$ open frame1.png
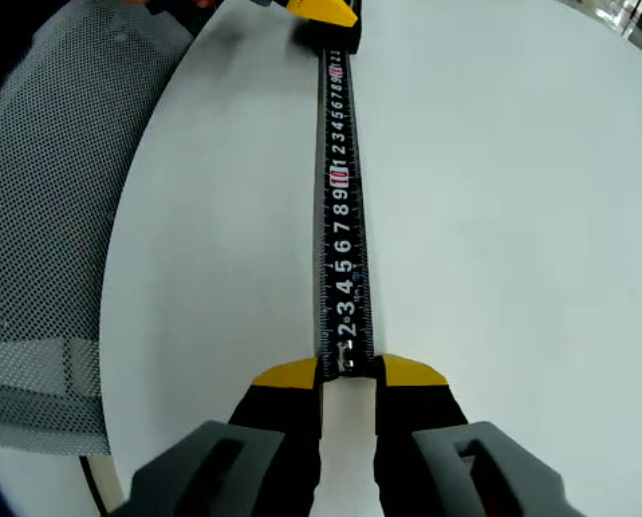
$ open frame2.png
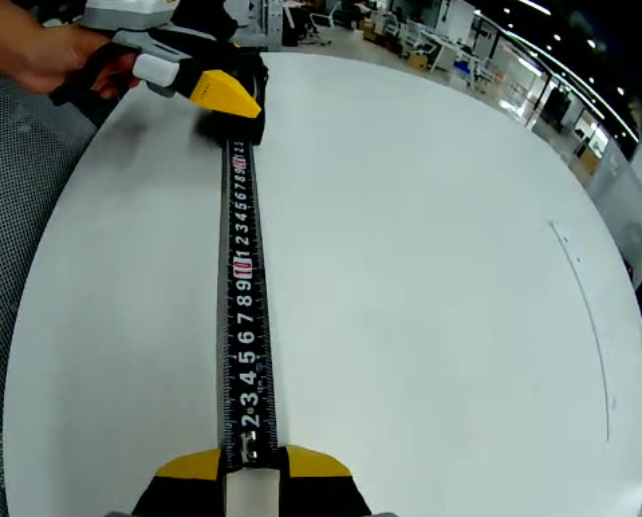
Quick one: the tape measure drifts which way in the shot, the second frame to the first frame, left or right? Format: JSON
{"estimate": "right"}
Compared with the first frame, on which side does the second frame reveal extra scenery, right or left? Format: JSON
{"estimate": "right"}
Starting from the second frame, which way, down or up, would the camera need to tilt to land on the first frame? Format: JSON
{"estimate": "down"}
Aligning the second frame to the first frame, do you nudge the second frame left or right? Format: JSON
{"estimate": "right"}
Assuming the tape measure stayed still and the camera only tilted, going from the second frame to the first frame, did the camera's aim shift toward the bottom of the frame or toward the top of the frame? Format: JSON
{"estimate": "toward the bottom of the frame"}
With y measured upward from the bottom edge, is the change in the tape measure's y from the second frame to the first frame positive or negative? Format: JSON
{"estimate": "positive"}
